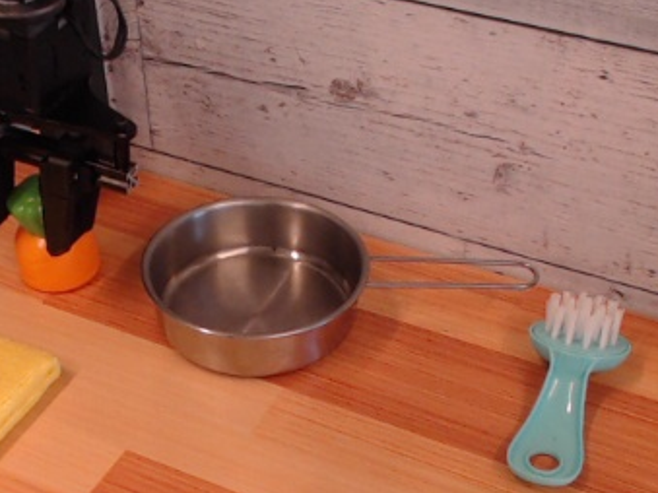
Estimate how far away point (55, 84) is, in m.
0.471
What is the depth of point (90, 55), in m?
0.490
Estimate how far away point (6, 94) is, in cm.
46.6
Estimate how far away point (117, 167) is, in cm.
47.9
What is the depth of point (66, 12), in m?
0.461
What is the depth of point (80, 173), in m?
0.480
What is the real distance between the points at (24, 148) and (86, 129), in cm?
3.8
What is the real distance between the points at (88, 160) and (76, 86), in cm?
3.3
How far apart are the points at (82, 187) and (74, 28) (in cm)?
6.2
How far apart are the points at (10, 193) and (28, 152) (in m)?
0.045
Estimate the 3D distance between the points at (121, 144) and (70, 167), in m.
0.023
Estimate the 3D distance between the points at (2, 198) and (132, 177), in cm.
7.7
